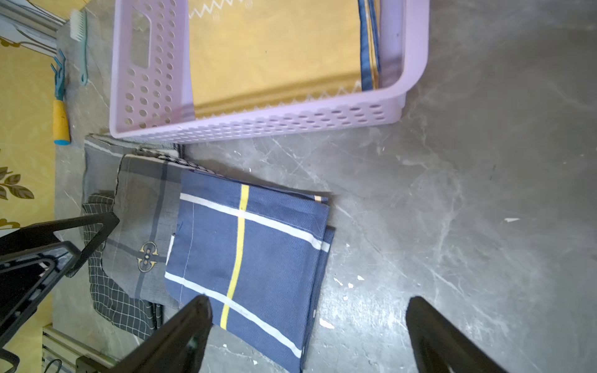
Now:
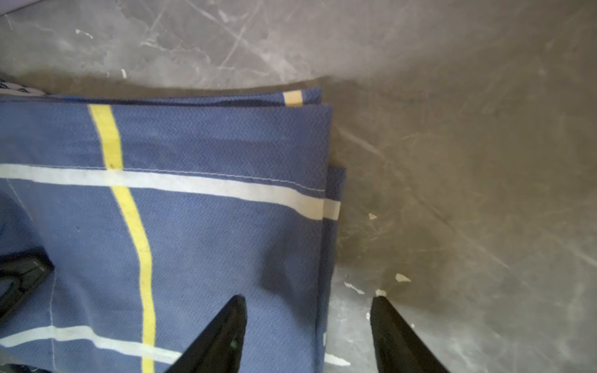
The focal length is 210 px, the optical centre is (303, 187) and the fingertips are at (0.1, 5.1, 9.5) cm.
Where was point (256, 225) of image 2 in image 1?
[293, 247]
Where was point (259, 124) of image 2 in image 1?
[303, 205]
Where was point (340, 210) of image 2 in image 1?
[329, 247]
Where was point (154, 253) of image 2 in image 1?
[244, 251]
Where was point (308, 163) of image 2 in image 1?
[318, 224]
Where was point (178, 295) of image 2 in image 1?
[252, 274]
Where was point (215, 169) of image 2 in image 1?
[282, 219]
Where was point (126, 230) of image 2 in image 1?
[236, 237]
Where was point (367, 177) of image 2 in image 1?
[346, 227]
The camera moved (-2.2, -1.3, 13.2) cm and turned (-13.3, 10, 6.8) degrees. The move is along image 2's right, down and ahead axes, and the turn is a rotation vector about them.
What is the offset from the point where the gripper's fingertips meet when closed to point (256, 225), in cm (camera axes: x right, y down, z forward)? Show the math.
Match in image 1: (293, 247)
Lens distortion: small, but non-square pixels can throw off triangulation
Depth by eye ≈ 10.2 cm
Right of the camera = (x − centre x) × depth ÷ focal length = (256 − 303) × 10.2 ÷ 210 = -2.3 cm
Down from the camera = (y − centre y) × depth ÷ focal length = (225 − 187) × 10.2 ÷ 210 = 1.8 cm
From the fingertips = (right, down, depth) − fingertips = (-2.3, 1.8, 10.2) − (0.1, 5.1, 9.5) = (-2.4, -3.3, 0.7) cm
Between the fingers? no
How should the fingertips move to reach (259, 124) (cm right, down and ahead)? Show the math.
Match in image 1: (303, 205)
Lens distortion: small, but non-square pixels can throw off triangulation
Depth by eye ≈ 9.0 cm
Right of the camera ≈ -1.9 cm
Down from the camera ≈ -2.5 cm
From the fingertips = (right, down, depth) − fingertips = (-1.9, -2.5, 9.0) − (0.1, 5.1, 9.5) = (-2.0, -7.6, -0.5) cm
Between the fingers? no
